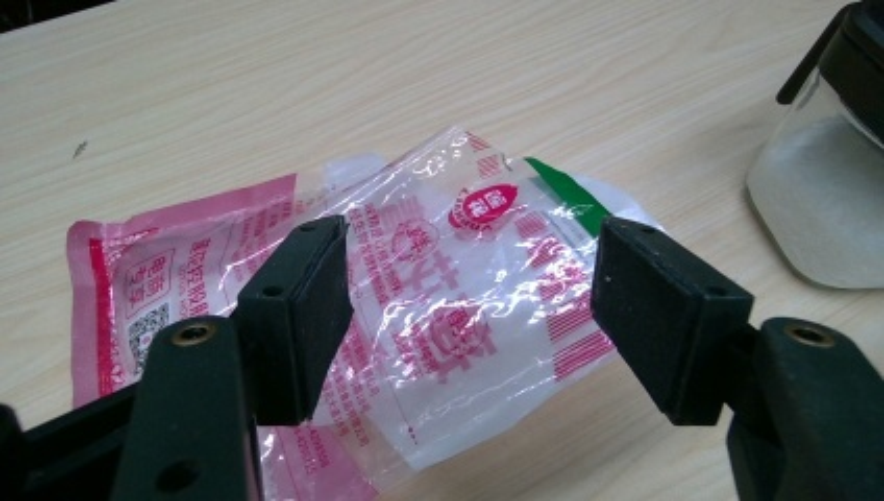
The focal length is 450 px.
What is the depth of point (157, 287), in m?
0.171
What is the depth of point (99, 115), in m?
0.308
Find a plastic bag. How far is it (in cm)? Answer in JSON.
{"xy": [474, 337], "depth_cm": 15.3}
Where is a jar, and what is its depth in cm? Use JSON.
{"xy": [814, 182], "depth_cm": 17.7}
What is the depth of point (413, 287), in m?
0.169
